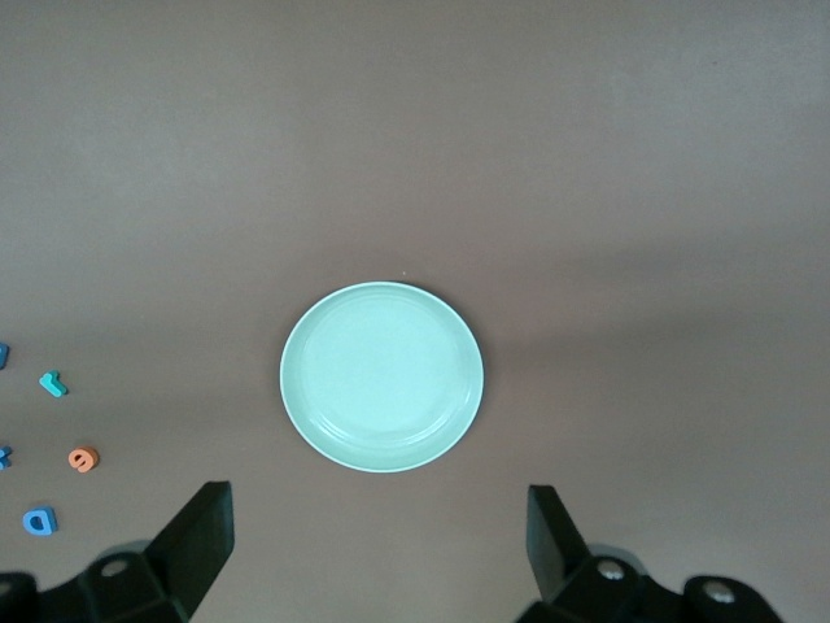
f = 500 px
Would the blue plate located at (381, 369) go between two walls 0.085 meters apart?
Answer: No
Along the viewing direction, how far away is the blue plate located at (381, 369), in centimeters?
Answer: Roughly 50.2 centimeters
